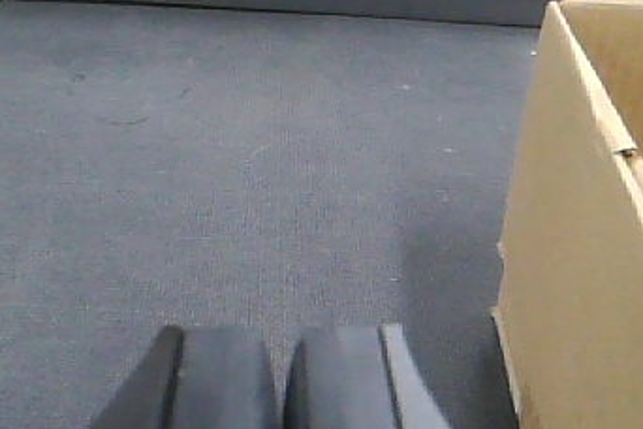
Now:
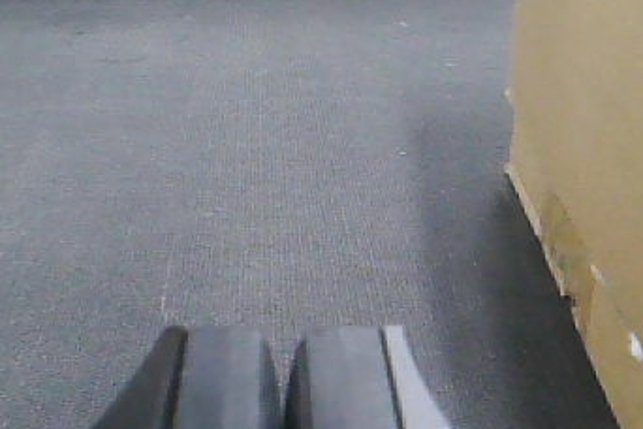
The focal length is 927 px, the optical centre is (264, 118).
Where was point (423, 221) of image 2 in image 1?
hidden
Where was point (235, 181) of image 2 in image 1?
[227, 311]
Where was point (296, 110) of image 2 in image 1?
[291, 209]
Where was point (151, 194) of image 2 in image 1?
[143, 326]
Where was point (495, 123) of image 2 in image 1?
[486, 241]
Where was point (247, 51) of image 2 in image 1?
[247, 116]
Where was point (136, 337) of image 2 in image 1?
out of view
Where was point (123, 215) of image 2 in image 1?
[114, 354]
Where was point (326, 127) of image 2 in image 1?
[319, 235]
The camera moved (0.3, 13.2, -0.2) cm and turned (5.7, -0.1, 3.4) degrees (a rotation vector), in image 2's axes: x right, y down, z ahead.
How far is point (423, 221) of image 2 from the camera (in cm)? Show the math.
In image 1: hidden, so can't triangulate
Depth ≈ 48.7 cm
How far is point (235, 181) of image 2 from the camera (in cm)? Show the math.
In image 1: (227, 311)
Lens distortion: small
Without the rotation = (227, 311) rotated by (-5.7, 0.1, -3.4) degrees = (242, 411)
Shift in y = 411 − 181 = 230 px
Pixels from centre = 411 − 118 = 293 px
Depth = (focal length × move down − pixels from centre × move ahead) / shift = (927 × 13.2 − 293 × (-0.2)) / 230 = (12236.4 − (-58.6)) / 230 = 12295 / 230 = 53.5 cm
